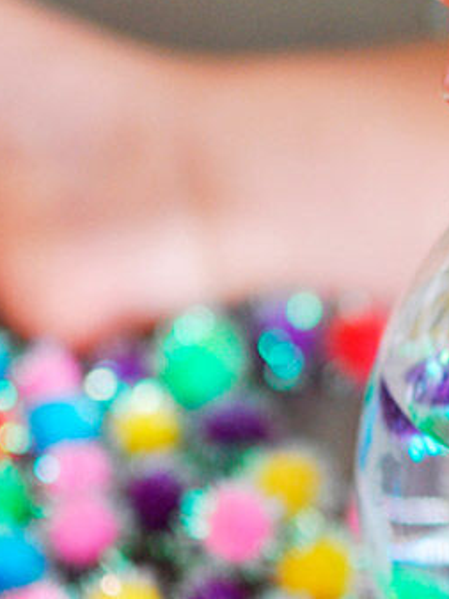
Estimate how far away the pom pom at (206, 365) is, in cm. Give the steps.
Opposite edges: (199, 308), (199, 407)
Physical span: about 2.2 cm
Span in the image = 407 - 308 = 99 px
Focal length: about 2700 px
Depth = focal length * physical span / span in the image = 2700 * 2.2 / 99 = 60.0 cm
